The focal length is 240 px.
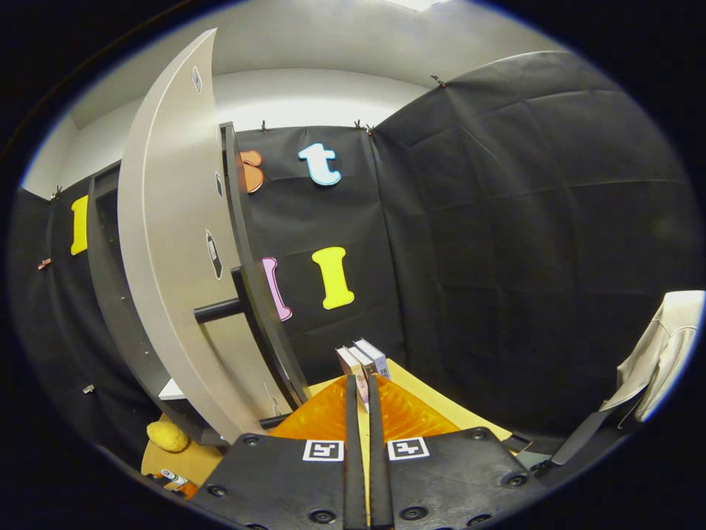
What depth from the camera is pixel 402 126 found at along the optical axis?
824mm

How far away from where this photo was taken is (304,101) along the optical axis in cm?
101.2

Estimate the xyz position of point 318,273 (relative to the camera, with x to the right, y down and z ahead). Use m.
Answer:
(-0.132, 0.037, 0.901)

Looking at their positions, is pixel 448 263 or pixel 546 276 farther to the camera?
pixel 448 263

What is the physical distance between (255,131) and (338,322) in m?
1.04

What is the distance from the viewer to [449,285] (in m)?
0.80

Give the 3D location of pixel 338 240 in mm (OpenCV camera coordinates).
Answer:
(-57, -112, 936)

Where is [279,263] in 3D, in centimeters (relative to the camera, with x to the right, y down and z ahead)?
(-27.6, -0.6, 85.0)

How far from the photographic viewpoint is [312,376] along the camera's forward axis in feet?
2.88

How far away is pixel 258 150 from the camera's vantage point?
0.85 meters

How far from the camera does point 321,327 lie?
0.90 m

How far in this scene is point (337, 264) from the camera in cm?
92.9

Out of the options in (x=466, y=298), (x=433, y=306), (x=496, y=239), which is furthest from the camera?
(x=433, y=306)

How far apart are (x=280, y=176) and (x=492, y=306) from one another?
96.0 cm

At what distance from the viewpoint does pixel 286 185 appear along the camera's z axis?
0.88 m

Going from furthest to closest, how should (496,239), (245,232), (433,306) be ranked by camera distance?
(433,306)
(496,239)
(245,232)

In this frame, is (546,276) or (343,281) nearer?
(546,276)

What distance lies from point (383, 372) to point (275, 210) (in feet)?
2.41

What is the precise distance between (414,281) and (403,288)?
6.4 cm

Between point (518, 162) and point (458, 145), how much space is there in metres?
0.23

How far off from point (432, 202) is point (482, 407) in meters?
0.95

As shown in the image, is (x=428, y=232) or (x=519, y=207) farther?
(x=428, y=232)

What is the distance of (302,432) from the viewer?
7.1cm
